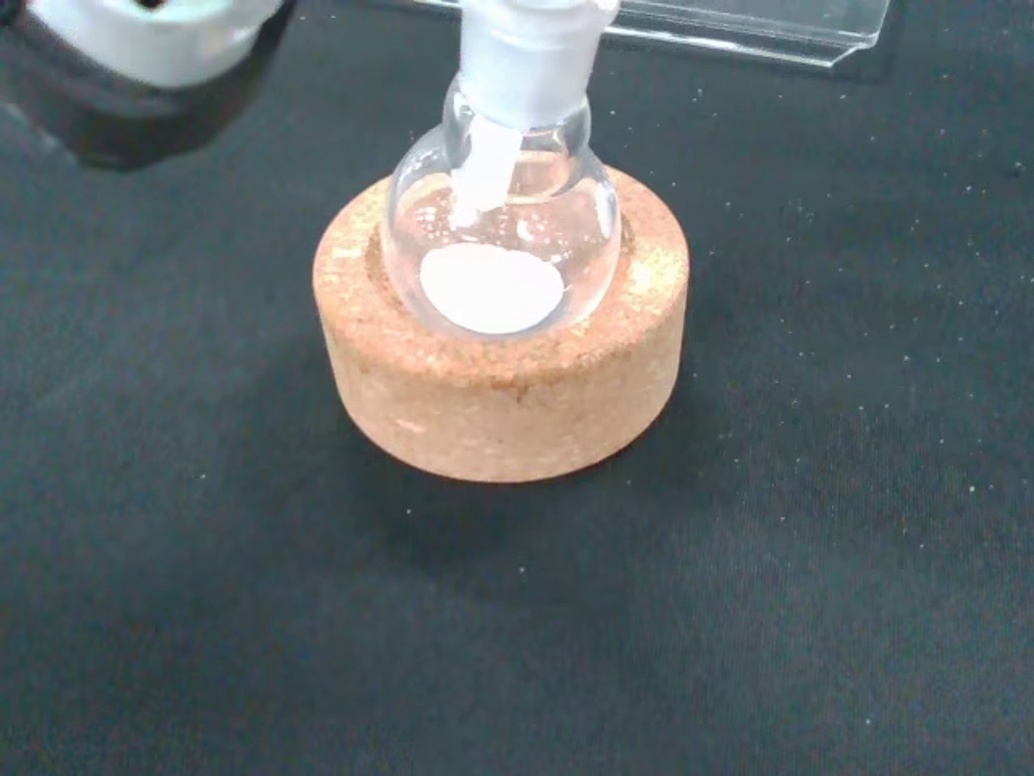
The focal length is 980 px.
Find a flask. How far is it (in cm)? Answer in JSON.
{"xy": [501, 230], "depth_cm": 19.5}
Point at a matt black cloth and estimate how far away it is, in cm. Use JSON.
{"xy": [787, 589], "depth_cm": 18.4}
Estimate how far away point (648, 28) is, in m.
0.337
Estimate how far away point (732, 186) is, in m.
0.273
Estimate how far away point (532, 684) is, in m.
0.172
